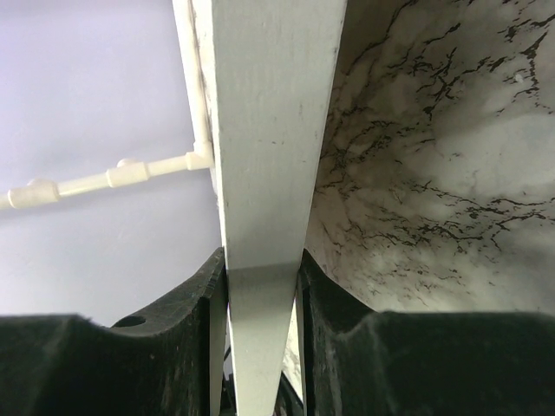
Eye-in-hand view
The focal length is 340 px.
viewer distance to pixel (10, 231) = 66.3 cm
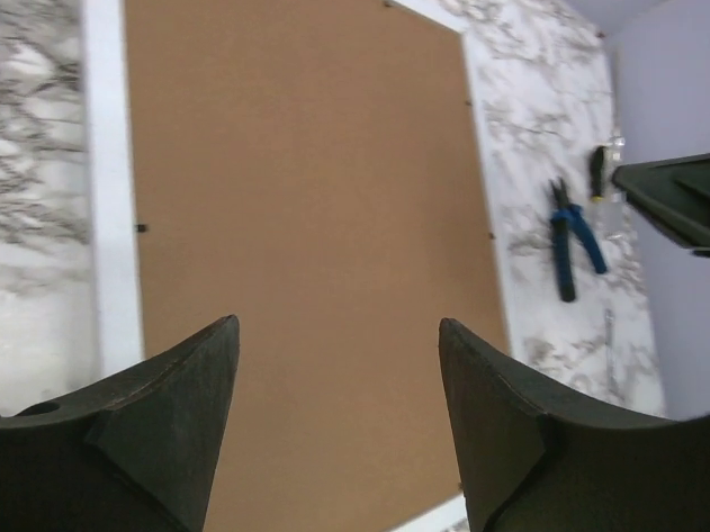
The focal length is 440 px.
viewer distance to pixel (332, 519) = 26.5 cm
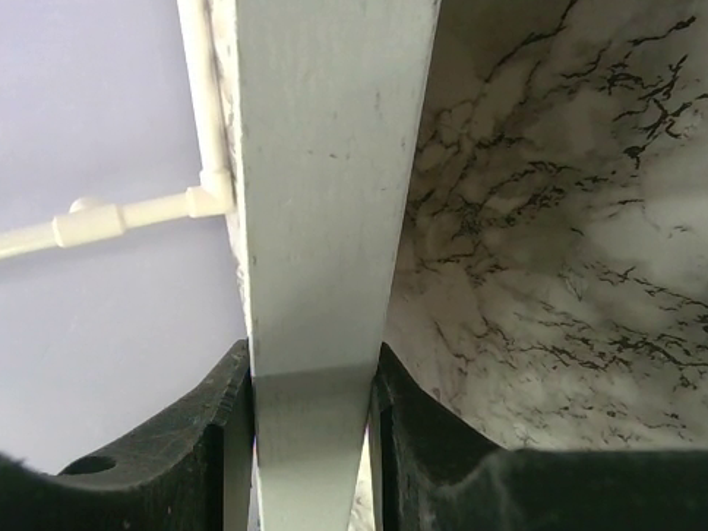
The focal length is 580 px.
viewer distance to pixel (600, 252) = 15.7 cm
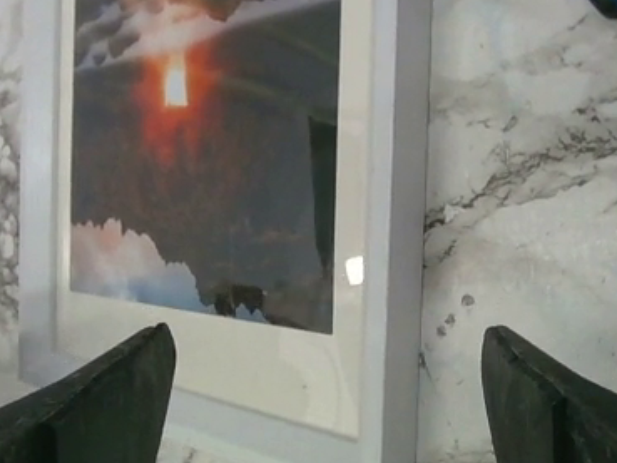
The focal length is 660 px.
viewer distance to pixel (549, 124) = 24.5 cm
